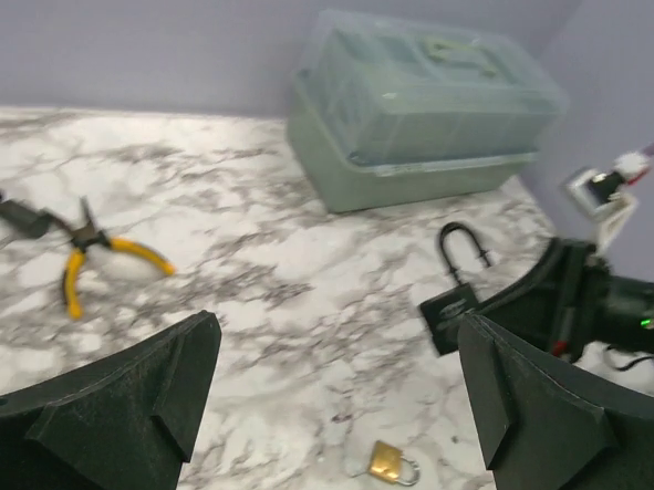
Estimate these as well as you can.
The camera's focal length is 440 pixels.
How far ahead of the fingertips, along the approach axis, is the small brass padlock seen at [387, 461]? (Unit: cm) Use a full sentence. The remaining forward travel before the fingers are even with the small brass padlock seen at [387, 461] is 6.0 centimetres.
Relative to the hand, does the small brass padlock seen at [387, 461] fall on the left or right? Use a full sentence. Relative to my fingers, the small brass padlock seen at [387, 461] is on my right.
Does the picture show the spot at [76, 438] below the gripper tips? Yes.
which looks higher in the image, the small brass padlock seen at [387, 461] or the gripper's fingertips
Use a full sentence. The gripper's fingertips are higher in the image.
